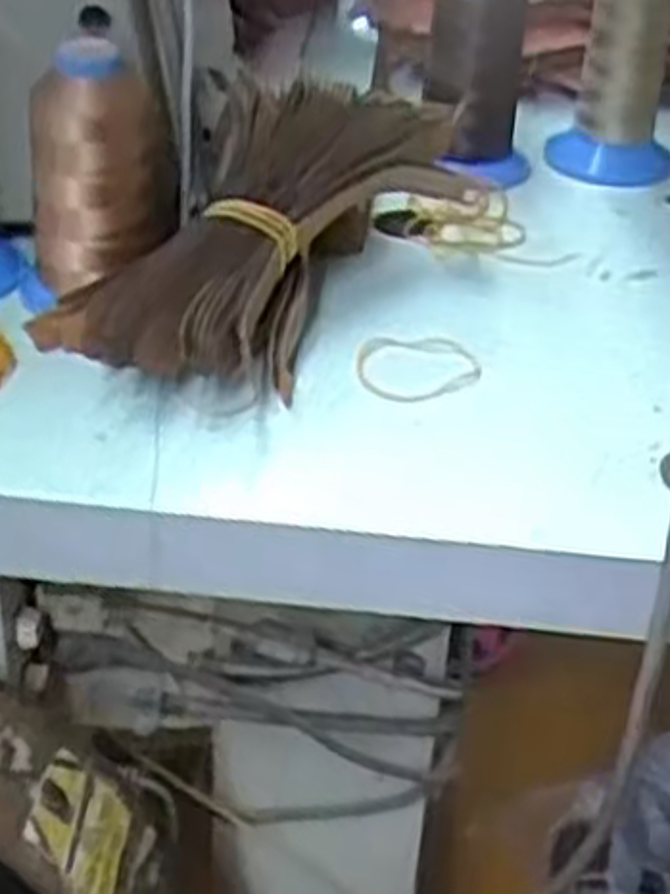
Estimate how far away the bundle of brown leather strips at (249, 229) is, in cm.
60.5
